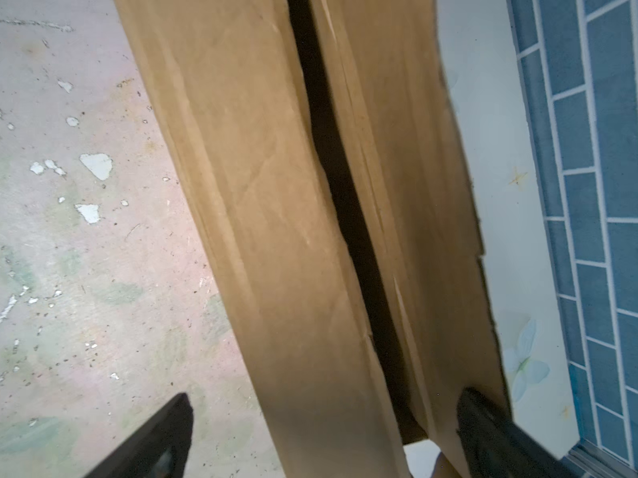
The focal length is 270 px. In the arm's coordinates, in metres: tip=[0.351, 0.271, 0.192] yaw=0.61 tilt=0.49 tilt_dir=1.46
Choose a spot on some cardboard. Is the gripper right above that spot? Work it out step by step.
Cardboard: pixel (214, 50)
Going straight down, the gripper lands at: (311, 393)
Error right in the image ≈ -0.030 m
Error up in the image ≈ 0.106 m
Image right, in the arm's axes = (cos(yaw), sin(yaw)) = (cos(0.61), sin(0.61)) = (0.820, 0.573)
Image up, in the arm's axes = (-sin(yaw), cos(yaw)) = (-0.573, 0.820)
Move = error right * image right + error up * image up = -0.030 * (0.820, 0.573) + 0.106 * (-0.573, 0.820) = (-0.085, 0.070) m
New position = tip + move = (0.351, 0.271) + (-0.085, 0.070) = (0.266, 0.341) m
Length of the move = sqrt((-0.085)^2 + 0.070^2) = 0.110 m
Lined up (within 0.02 m)? 0.110 >= 0.02, so no
